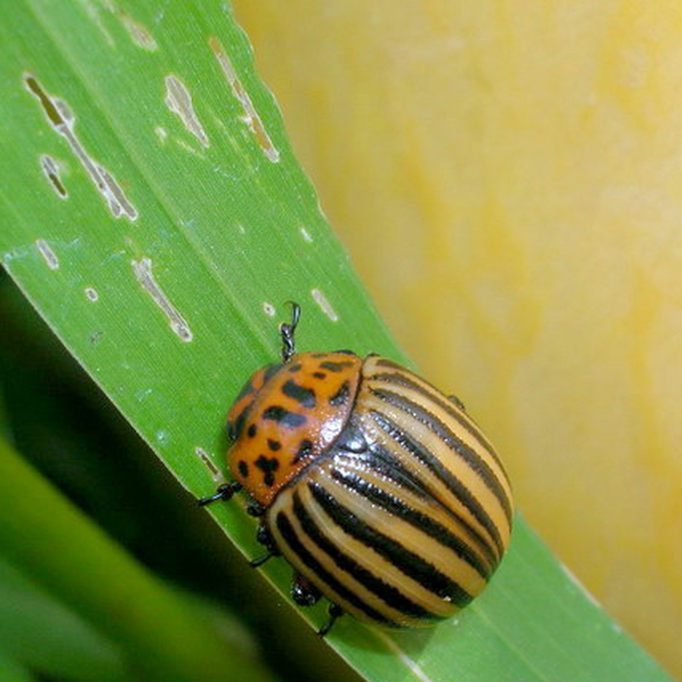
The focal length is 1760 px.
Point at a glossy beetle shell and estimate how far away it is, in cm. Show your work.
Position in the image: (371, 486)
Edges: (253, 377), (483, 588)
Span in the image = √((483 − 253)² + (588 − 377)²) = 312 px
Real span ≈ 1.0 cm
Distance = focal length × real span ÷ span in the image = 1760 × 1.0 ÷ 312 = 5.6 cm
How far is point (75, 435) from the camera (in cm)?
7.9
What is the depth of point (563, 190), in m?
0.058
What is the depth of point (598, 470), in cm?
6.0
